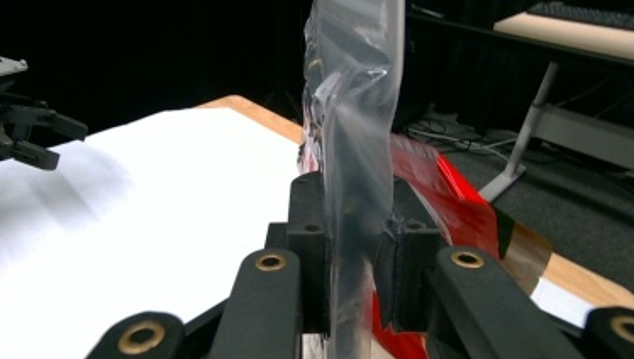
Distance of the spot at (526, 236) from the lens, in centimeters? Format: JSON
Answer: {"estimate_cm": 24.0}
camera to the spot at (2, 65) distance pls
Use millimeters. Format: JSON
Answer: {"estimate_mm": 418}
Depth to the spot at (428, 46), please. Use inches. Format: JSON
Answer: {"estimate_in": 72.0}
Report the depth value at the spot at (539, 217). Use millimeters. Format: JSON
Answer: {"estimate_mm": 1550}
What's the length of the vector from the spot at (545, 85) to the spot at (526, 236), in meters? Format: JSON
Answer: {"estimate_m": 1.500}
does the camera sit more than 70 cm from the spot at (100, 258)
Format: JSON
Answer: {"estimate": false}
